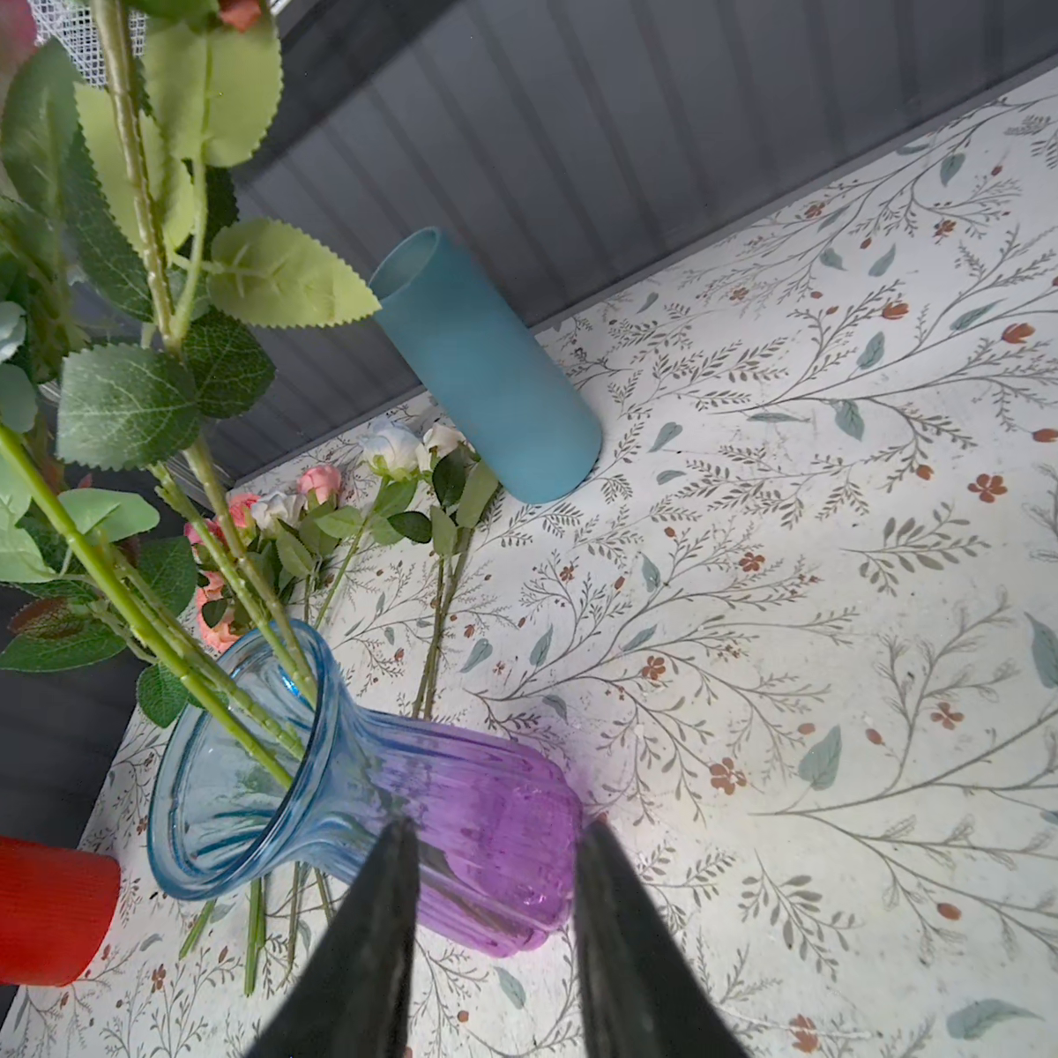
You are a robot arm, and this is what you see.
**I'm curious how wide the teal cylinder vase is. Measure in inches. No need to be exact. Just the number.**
3

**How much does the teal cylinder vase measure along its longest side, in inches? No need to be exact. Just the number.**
9

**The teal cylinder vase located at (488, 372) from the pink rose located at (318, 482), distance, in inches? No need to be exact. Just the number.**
14

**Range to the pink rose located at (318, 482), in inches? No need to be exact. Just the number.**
28

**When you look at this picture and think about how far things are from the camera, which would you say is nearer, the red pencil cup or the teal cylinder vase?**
teal cylinder vase

